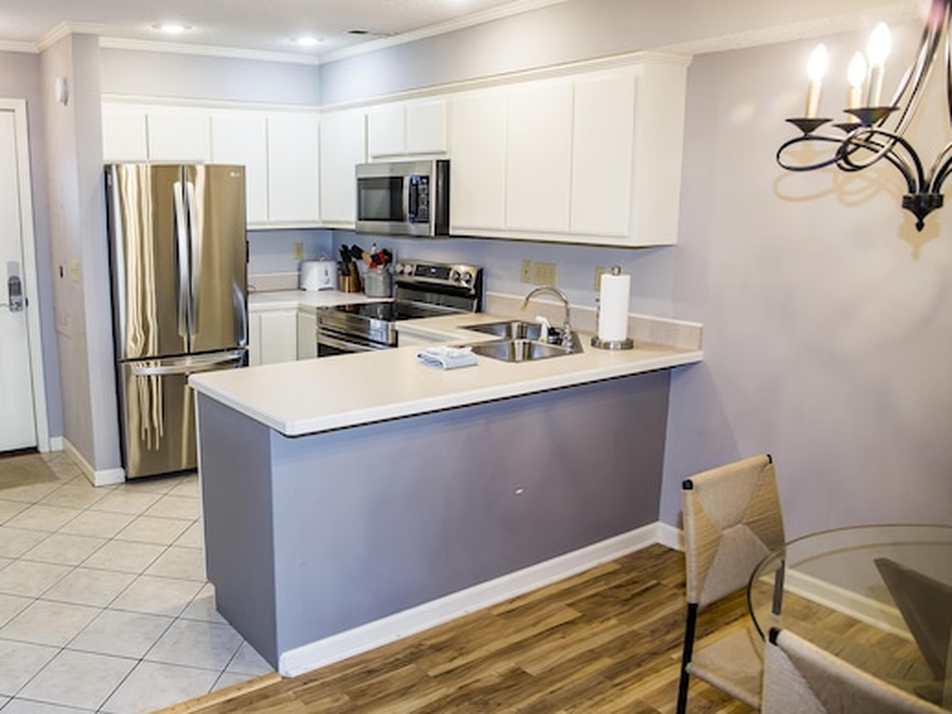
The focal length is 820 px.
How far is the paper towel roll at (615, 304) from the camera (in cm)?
353.1
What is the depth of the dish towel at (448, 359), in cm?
321.3
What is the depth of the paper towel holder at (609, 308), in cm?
357.4
